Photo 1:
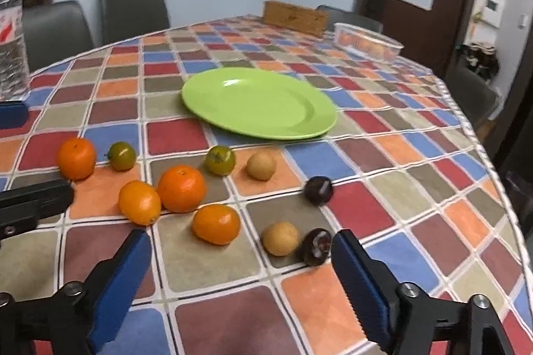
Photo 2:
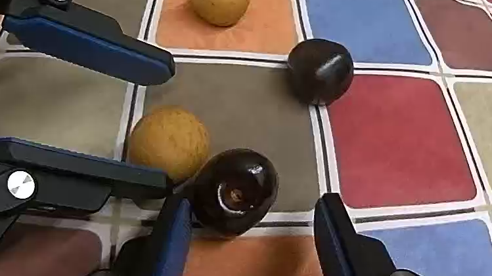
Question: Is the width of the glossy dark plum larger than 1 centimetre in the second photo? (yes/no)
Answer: Yes

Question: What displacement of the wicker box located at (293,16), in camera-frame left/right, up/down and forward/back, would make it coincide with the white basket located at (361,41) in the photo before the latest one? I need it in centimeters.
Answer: 19.2 right, 16.0 down, 16.8 back

